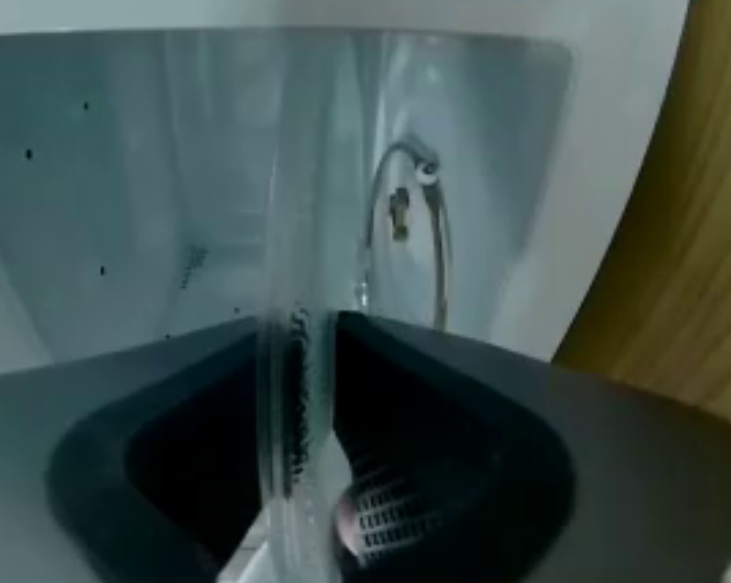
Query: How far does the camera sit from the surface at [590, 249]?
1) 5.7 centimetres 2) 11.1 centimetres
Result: 2) 11.1 centimetres
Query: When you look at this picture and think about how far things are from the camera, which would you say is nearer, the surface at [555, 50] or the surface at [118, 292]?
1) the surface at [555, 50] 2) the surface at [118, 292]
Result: 1) the surface at [555, 50]
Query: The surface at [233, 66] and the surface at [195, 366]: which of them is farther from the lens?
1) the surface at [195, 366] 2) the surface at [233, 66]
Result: 2) the surface at [233, 66]
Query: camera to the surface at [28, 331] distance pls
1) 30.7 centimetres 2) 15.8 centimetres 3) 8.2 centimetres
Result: 2) 15.8 centimetres
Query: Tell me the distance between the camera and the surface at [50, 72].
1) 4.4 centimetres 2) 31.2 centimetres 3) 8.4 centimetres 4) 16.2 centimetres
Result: 4) 16.2 centimetres
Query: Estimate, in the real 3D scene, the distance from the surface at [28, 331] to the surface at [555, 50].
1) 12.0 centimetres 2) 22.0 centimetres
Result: 2) 22.0 centimetres
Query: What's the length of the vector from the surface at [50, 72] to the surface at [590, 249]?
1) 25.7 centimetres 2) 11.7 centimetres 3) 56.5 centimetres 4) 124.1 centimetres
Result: 1) 25.7 centimetres
